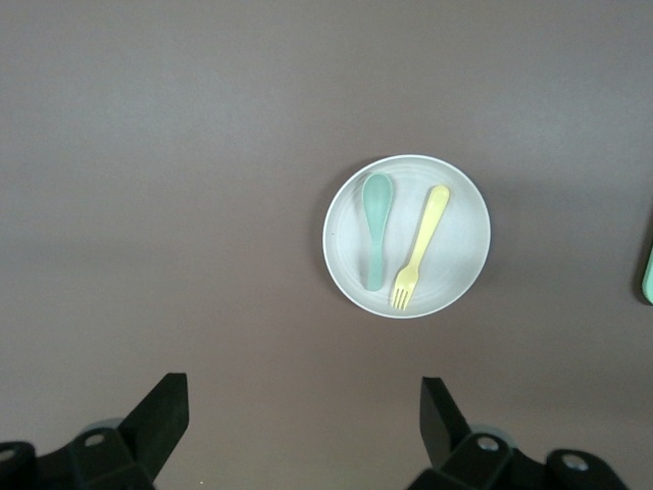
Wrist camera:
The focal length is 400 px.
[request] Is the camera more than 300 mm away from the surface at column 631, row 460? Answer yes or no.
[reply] yes
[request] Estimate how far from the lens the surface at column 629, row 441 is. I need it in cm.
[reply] 56.2
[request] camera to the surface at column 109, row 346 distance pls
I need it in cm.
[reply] 52.5
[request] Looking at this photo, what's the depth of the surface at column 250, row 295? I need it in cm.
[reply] 50.9
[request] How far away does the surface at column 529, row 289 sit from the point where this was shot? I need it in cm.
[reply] 50.9
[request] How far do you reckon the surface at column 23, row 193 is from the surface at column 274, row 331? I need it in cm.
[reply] 35.0
